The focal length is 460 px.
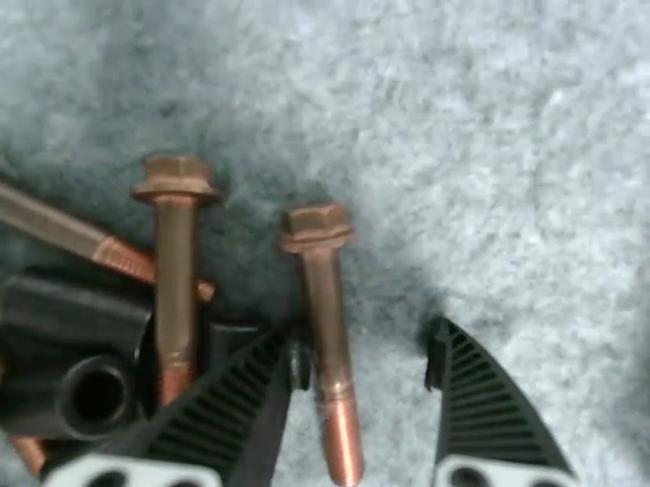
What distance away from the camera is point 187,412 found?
87 millimetres

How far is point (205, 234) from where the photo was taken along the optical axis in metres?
0.115

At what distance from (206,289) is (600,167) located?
0.327 ft

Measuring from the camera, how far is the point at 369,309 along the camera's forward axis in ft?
0.384

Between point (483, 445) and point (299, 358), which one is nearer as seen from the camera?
point (483, 445)

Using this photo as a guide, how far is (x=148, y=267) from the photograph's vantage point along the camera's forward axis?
11.0cm

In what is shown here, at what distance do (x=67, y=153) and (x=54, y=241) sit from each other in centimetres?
2.2

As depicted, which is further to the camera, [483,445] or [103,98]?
[103,98]

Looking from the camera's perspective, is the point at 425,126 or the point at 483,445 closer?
the point at 483,445

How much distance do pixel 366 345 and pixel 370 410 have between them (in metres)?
0.018

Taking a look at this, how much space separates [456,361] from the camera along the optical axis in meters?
0.102

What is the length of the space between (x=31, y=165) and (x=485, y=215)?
4.45 inches

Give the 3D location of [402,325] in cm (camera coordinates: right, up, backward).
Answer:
(1.7, -2.1, -11.7)

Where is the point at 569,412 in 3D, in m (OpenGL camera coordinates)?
(0.061, -0.044, -0.120)

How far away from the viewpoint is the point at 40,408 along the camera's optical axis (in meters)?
0.102

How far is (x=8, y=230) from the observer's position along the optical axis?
4.59 inches

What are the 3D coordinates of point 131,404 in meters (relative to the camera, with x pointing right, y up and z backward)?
(-0.047, -0.037, -0.105)

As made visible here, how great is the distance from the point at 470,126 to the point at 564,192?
0.092ft

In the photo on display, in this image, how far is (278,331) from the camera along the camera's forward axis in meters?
0.114

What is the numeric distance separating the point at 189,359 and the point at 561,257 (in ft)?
0.305

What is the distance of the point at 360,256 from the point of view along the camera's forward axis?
0.377ft
